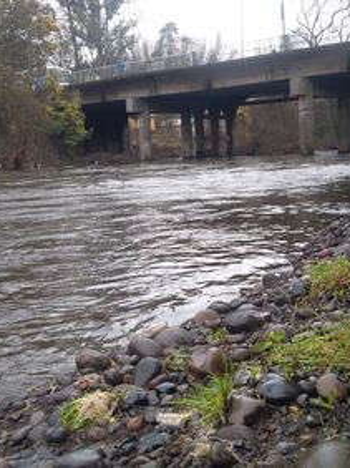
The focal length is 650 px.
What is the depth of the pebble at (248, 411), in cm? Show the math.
Opposite edges: (228, 410), (264, 410)
Physical size ~ 12.9 cm
Apparent size = 264 - 228 = 36 px
Distance from the camera = focal length * physical size / apparent size = 650 * 12.9 / 36 = 232.9 cm
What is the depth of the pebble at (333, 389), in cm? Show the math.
Opposite edges: (315, 388), (348, 388)
Physical size ~ 11.9 cm
Apparent size = 348 - 315 = 33 px
Distance from the camera = focal length * physical size / apparent size = 650 * 11.9 / 33 = 234.4 cm
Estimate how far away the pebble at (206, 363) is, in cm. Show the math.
Opposite edges: (187, 362), (229, 362)
Physical size ~ 18.5 cm
Apparent size = 229 - 187 = 42 px
Distance from the camera = focal length * physical size / apparent size = 650 * 18.5 / 42 = 286.3 cm
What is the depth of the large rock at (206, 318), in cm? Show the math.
Opposite edges: (191, 318), (221, 318)
Physical size ~ 17.2 cm
Apparent size = 221 - 191 = 30 px
Distance from the camera = focal length * physical size / apparent size = 650 * 17.2 / 30 = 372.7 cm
